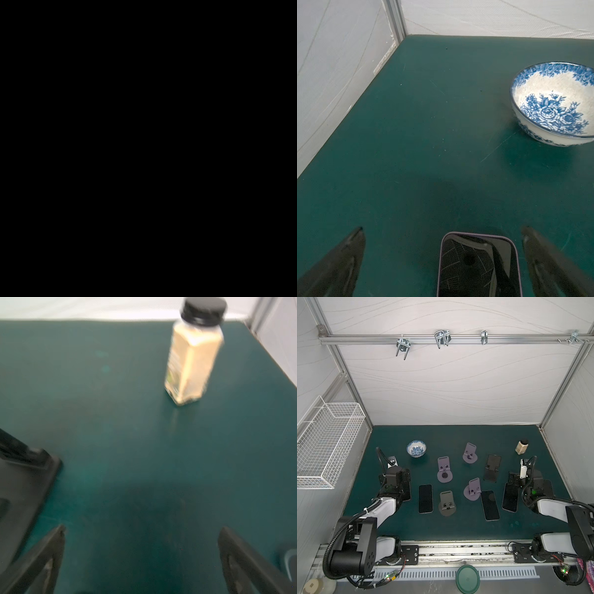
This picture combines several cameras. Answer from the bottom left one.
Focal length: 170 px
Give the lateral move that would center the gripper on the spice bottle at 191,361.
The arm's lateral step to align the jaws with the spice bottle at 191,361 is 5.6 cm to the right.
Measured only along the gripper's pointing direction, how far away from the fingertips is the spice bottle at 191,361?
Ignoring sideways offset, the spice bottle at 191,361 is ahead of the fingertips along the approach axis by 13.4 cm.
